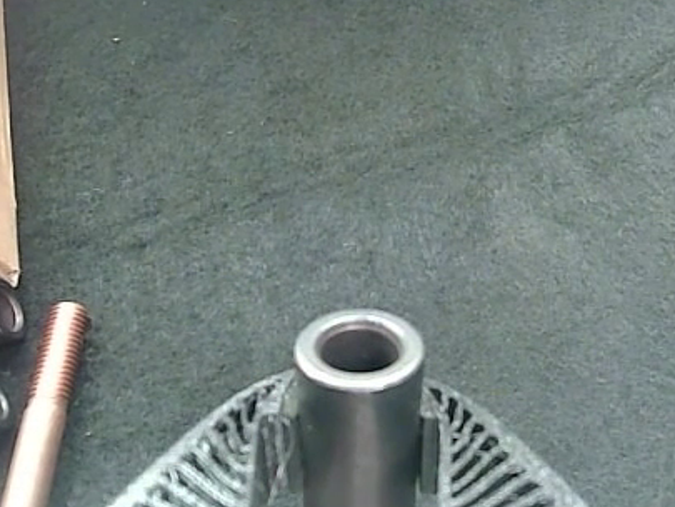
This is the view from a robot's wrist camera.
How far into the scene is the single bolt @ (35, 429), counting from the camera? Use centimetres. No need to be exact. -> approx. 19 centimetres
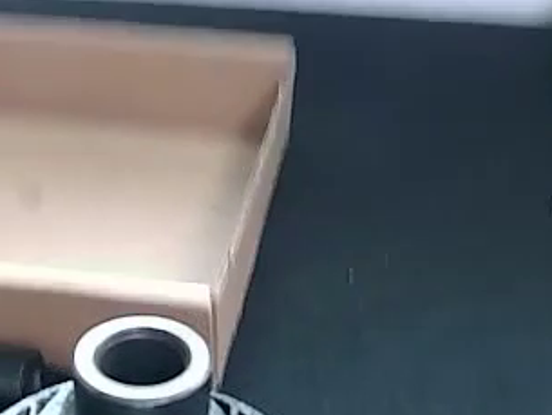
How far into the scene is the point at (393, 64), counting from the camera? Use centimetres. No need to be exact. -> approx. 43 centimetres
